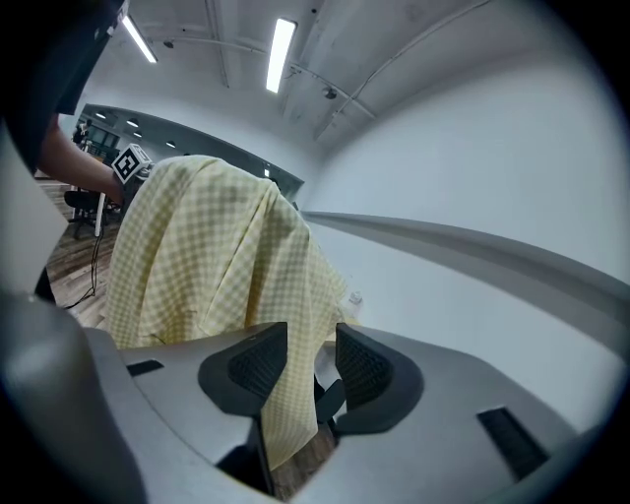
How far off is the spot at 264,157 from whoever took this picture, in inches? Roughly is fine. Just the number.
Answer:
112
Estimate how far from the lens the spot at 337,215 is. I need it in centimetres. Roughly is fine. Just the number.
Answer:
178
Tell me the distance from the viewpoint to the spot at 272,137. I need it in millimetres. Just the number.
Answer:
2762
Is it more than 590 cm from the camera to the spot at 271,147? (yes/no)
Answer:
No.
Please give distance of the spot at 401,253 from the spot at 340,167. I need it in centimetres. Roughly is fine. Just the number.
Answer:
182
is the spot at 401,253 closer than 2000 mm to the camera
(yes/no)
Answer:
Yes.
